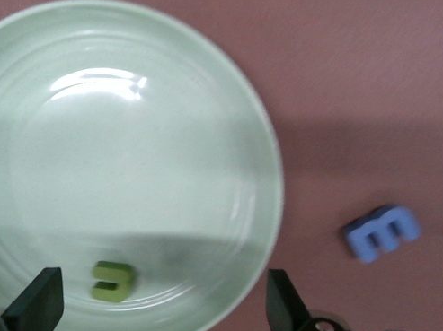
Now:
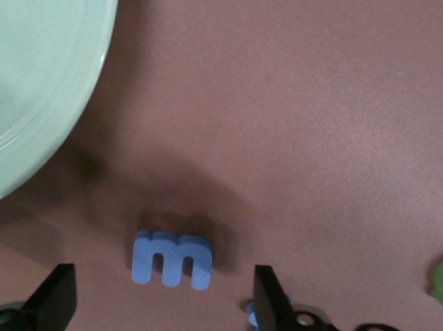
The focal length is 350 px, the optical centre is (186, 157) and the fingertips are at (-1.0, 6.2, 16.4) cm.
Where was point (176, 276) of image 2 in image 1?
[392, 240]
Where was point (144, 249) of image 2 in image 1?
[356, 238]
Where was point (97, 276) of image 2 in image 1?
[336, 277]
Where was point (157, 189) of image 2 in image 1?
[337, 194]
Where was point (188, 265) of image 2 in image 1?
[395, 227]
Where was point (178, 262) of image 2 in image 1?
[387, 230]
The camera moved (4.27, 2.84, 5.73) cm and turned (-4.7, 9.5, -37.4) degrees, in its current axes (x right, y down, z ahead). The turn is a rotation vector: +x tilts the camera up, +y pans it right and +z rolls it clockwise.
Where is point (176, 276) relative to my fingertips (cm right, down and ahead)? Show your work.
In image 1: (392, 240)
Lens distortion: small
Corrected for the turn = (392, 240) rotated by (4.7, -9.5, 37.4) degrees = (246, 289)
Parallax in x = 246 - 176 = 70 px
Pixels from centre = 246 - 186 = 60 px
Depth = (focal length × move right - pixels from centre × move ahead) / parallax = (350 × 4.27 - 60 × 5.73) / 70 = (1494.5 - 343.8) / 70 = 1150.7 / 70 = 16.4 cm
Right of the camera = (x - centre x) × depth / focal length = (176 - 186) × 16.4 / 350 = -0.5 cm
Down from the camera = (y - centre y) × depth / focal length = (276 - 157) × 16.4 / 350 = 5.6 cm
Offset = (right, down, depth) - fingertips = (-0.5, 5.6, 16.4) - (-1.0, 6.2, 16.4) = (0.5, -0.6, 0.0) cm
Would closing now pinch that exact spot? yes
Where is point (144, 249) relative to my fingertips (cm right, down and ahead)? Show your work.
In image 1: (356, 238)
Lens distortion: small
Corrected for the turn = (356, 238) rotated by (4.7, -9.5, 37.4) degrees = (222, 269)
Parallax in x = 222 - 144 = 78 px
Pixels from centre = 222 - 186 = 36 px
Depth = (focal length × move right - pixels from centre × move ahead) / parallax = (350 × 4.27 - 36 × 5.73) / 78 = (1494.5 - 206.28) / 78 = 1288.22 / 78 = 16.5 cm
Right of the camera = (x - centre x) × depth / focal length = (144 - 186) × 16.5 / 350 = -2.0 cm
Down from the camera = (y - centre y) × depth / focal length = (249 - 157) × 16.5 / 350 = 4.3 cm
Offset = (right, down, depth) - fingertips = (-2.0, 4.3, 16.5) - (-1.0, 6.2, 16.4) = (-1.0, -1.9, 0.1) cm
Would closing now pinch that exact spot? no
